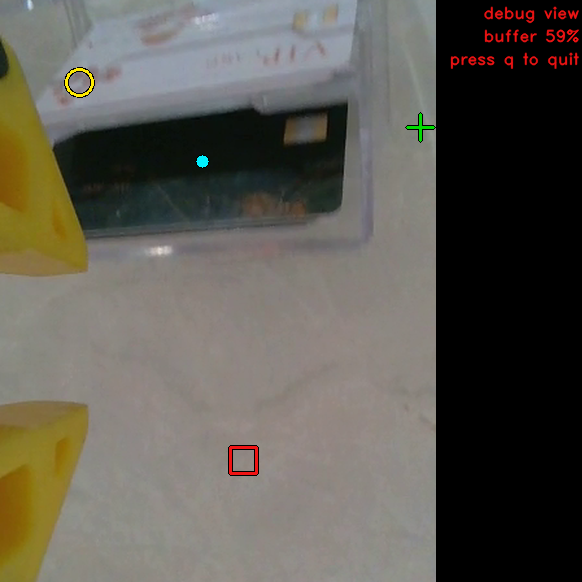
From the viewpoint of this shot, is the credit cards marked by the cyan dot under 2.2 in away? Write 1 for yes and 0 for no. 0
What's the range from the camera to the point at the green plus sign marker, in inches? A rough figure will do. 6 in
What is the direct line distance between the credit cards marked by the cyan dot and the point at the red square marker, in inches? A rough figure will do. 6 in
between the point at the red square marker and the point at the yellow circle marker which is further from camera The point at the red square marker
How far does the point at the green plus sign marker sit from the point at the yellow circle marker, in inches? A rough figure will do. 4 in
